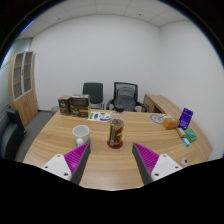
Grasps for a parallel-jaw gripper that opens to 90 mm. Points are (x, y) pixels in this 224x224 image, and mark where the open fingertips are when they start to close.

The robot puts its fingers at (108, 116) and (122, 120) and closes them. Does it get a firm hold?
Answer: No

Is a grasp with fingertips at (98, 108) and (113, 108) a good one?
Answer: No

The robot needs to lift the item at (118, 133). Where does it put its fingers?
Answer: [[109, 111], [127, 115]]

